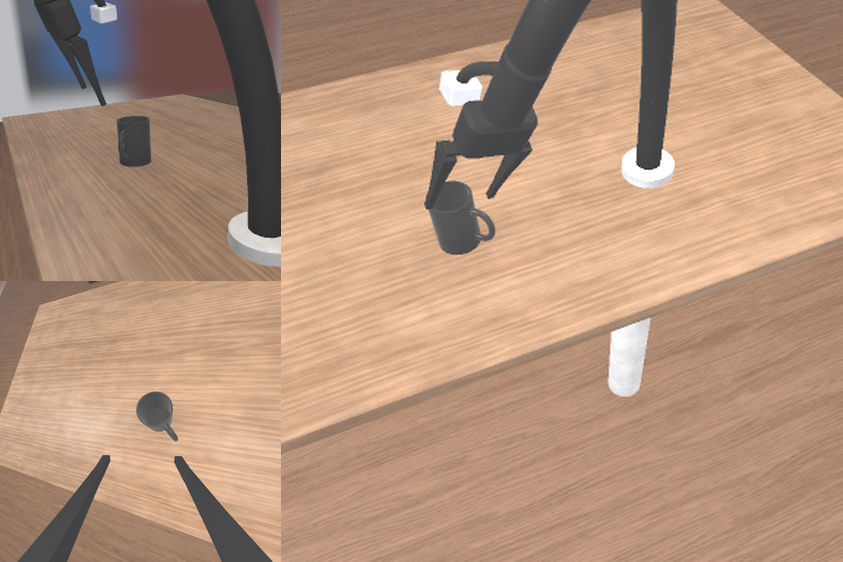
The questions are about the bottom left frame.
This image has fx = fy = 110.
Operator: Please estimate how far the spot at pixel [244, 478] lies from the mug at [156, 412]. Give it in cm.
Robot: 22.7
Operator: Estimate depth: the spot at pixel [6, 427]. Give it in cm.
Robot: 44.3
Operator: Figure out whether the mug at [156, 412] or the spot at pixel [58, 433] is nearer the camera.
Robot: mug at [156, 412]
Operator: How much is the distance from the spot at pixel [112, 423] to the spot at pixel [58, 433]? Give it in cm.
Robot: 20.6
